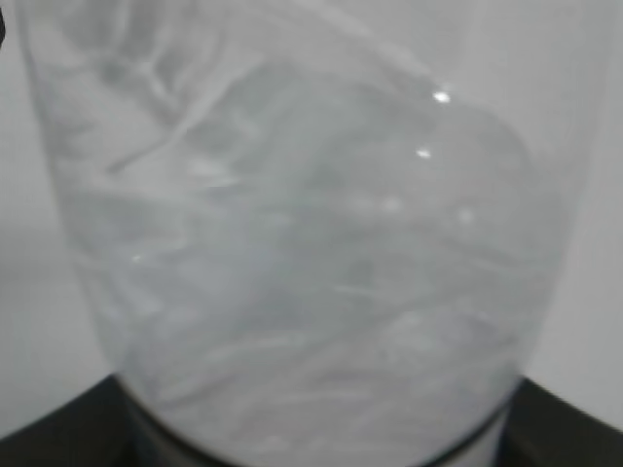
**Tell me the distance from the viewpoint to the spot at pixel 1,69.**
Close to 37.7 cm.

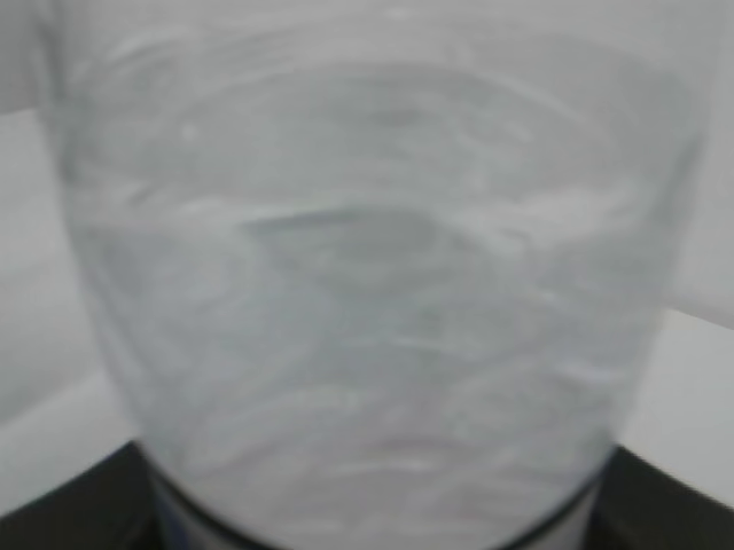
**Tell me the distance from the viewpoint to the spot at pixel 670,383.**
Close to 35.8 cm.

